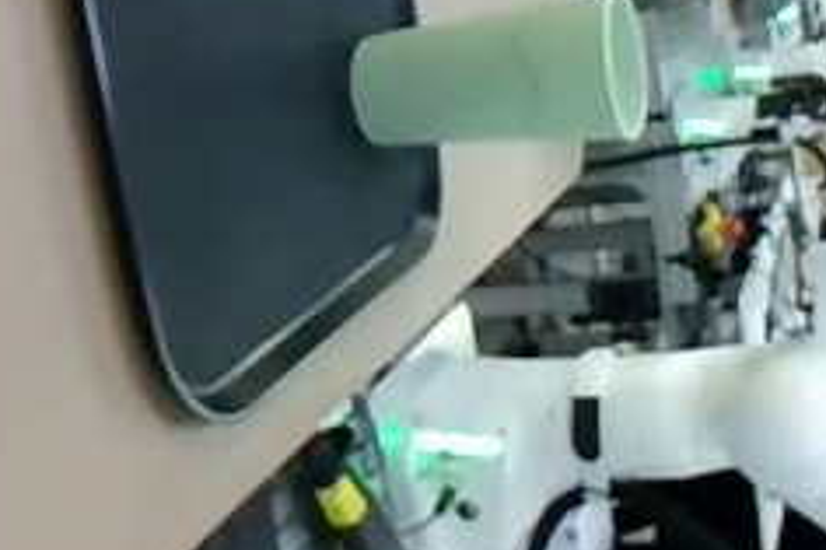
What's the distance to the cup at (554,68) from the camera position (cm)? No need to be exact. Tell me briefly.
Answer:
The cup at (554,68) lies at roughly 69 cm from the camera.
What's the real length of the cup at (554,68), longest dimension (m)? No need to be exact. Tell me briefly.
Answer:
A ruler laid along the cup at (554,68) would read about 0.17 m.
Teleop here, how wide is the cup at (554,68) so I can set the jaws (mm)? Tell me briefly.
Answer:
The real width of the cup at (554,68) is roughly 69 mm.
